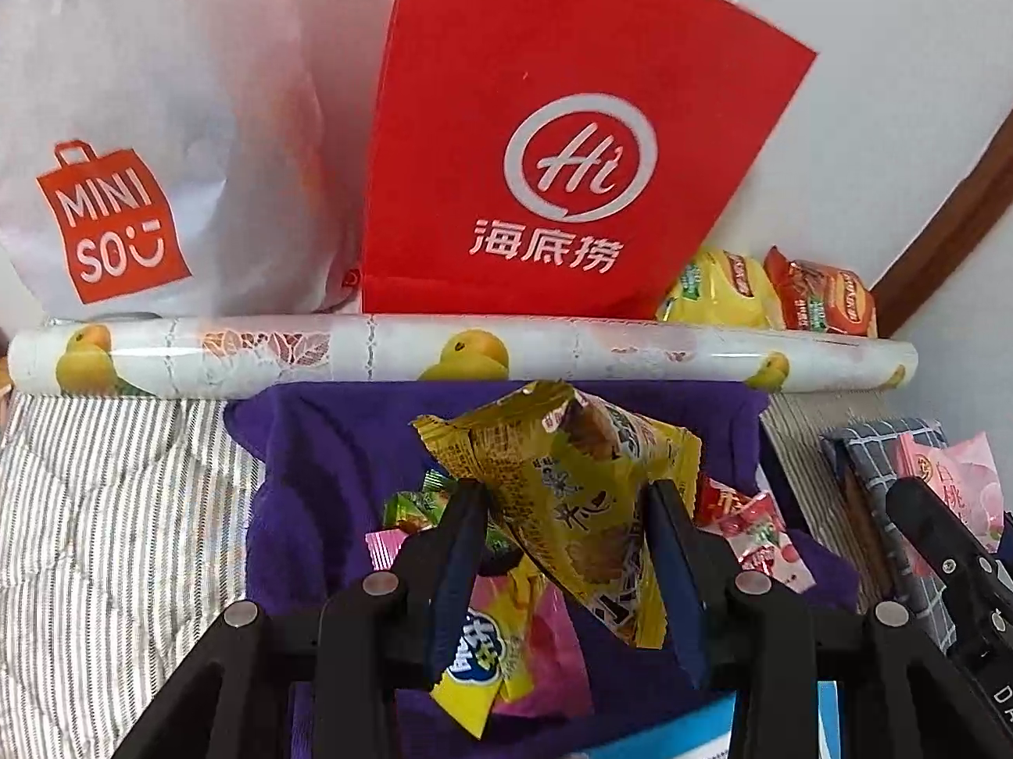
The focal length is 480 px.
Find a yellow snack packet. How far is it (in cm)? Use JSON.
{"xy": [574, 492], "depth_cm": 10.4}
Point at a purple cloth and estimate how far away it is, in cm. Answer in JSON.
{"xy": [323, 453], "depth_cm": 23.4}
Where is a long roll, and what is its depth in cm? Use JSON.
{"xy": [449, 355], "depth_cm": 26.4}
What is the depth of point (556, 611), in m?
0.225
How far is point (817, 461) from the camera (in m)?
0.396
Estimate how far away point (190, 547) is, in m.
0.189
